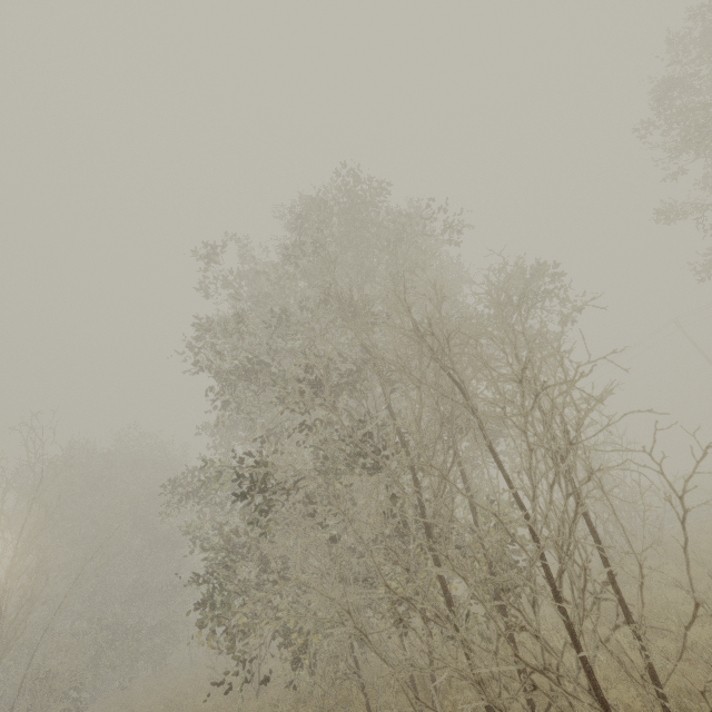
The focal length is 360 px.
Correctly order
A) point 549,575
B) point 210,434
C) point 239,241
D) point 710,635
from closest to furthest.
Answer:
point 549,575
point 710,635
point 239,241
point 210,434

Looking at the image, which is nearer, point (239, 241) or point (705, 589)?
point (705, 589)

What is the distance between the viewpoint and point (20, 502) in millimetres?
23031

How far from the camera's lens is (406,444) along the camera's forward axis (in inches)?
271

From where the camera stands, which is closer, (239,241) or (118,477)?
(239,241)

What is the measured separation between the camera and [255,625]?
29.9ft

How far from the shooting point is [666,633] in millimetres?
7566

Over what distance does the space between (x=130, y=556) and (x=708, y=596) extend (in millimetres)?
26797

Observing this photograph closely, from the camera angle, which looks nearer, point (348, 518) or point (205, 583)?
point (348, 518)

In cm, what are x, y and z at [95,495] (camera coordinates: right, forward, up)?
(-1648, 2248, -882)

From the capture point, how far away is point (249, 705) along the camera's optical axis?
11055mm

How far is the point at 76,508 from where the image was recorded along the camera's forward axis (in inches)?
885

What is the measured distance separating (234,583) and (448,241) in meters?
11.2

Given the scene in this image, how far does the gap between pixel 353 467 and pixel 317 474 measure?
96 centimetres

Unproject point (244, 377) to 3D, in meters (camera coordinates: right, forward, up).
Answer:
(-2.78, 8.84, -0.54)

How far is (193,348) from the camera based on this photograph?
10391 millimetres

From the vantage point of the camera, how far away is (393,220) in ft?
36.4

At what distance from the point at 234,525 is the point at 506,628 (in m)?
11.1

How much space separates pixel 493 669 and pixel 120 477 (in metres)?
28.2

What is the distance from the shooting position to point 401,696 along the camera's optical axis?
835 cm

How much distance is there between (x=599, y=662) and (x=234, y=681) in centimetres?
1616

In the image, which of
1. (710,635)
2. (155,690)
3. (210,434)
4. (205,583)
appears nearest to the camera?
(710,635)
